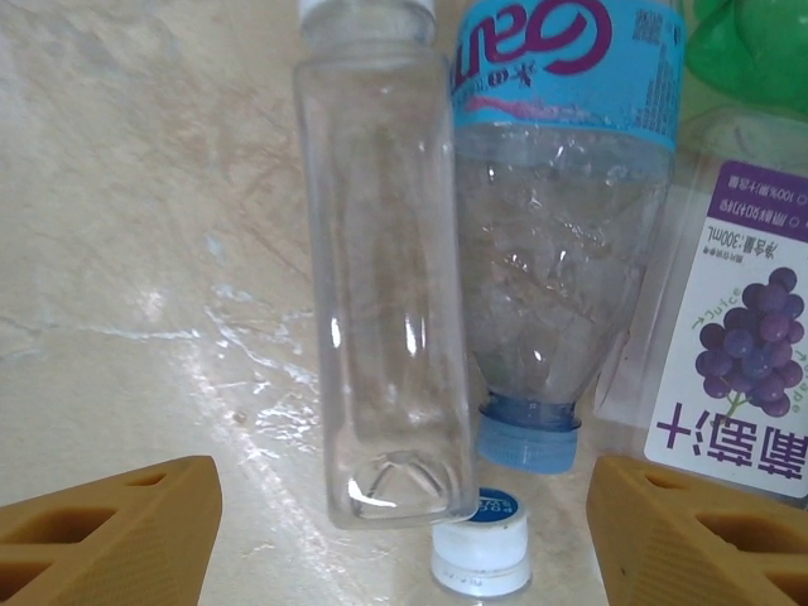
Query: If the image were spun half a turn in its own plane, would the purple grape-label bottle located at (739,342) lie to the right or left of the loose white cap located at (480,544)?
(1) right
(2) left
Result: (2) left
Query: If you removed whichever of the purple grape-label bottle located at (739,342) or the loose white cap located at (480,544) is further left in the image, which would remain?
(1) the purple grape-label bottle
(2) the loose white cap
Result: (1) the purple grape-label bottle
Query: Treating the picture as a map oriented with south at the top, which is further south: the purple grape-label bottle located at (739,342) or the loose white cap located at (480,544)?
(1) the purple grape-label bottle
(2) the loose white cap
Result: (1) the purple grape-label bottle
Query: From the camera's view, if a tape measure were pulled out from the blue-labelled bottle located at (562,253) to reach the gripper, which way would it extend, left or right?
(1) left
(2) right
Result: (1) left
